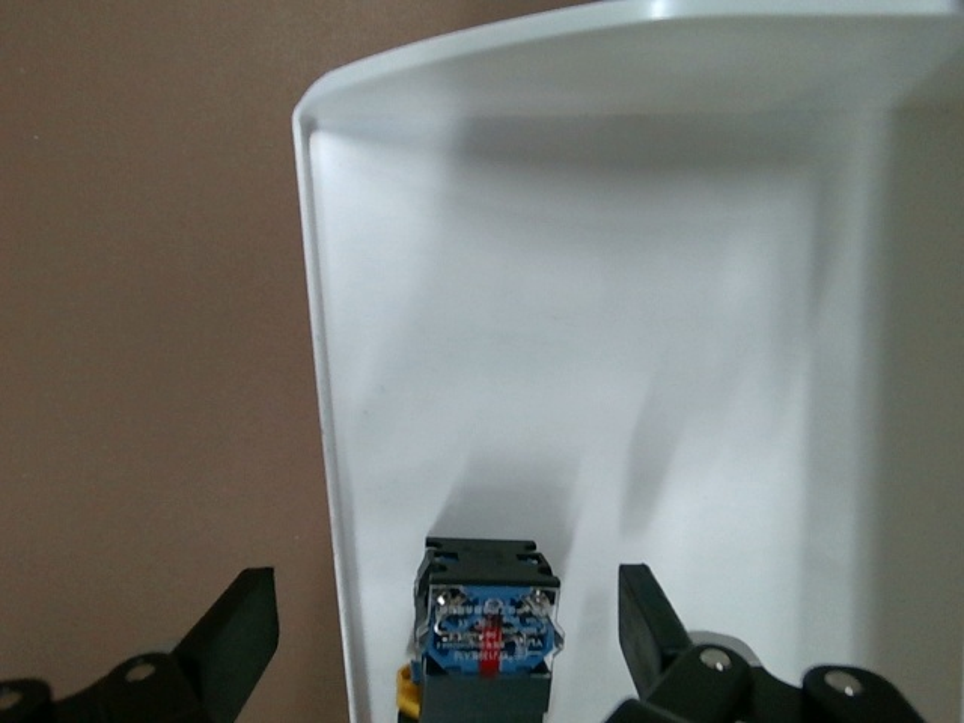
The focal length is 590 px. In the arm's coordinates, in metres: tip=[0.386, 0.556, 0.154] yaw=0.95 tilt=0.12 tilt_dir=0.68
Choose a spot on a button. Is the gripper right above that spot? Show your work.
Button: at (485, 634)
Where the gripper would land: (447, 576)
Error right in the picture ≈ 0.008 m
Error up in the picture ≈ -0.004 m
Picture right, in the arm's axes = (cos(yaw), sin(yaw)) = (cos(0.95), sin(0.95)) = (0.582, 0.813)
Picture up, in the arm's axes = (-sin(yaw), cos(yaw)) = (-0.813, 0.582)
Move = error right × picture right + error up × picture up = 0.008 × (0.582, 0.813) + (-0.004) × (-0.813, 0.582) = (0.008, 0.004) m
Target = tip + move = (0.386, 0.556) + (0.008, 0.004) = (0.394, 0.560) m
Distance to move = √(0.008² + 0.004²) = 0.009 m
Lined up (within 0.02 m)? 0.009 < 0.02, so yes
